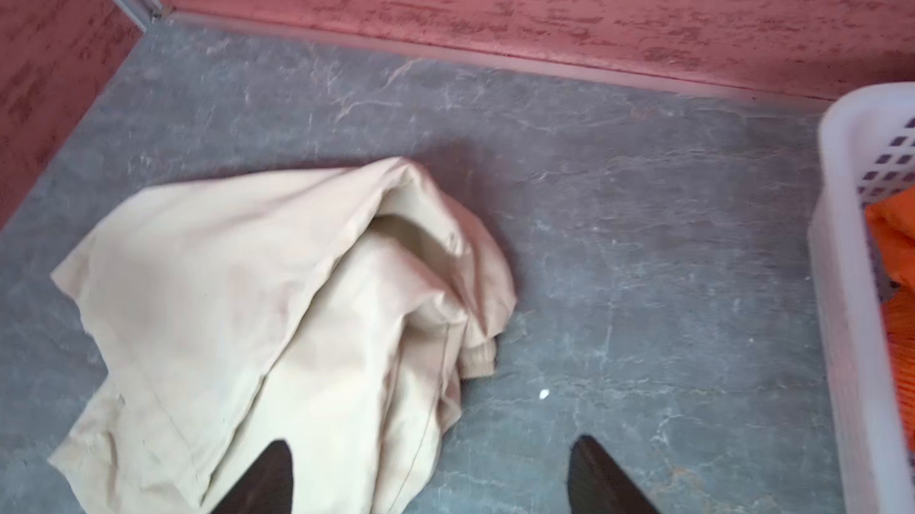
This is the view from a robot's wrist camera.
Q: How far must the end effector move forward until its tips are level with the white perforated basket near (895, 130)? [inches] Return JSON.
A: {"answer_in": 7}
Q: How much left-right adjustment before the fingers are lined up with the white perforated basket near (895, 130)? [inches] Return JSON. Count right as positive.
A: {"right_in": 11}
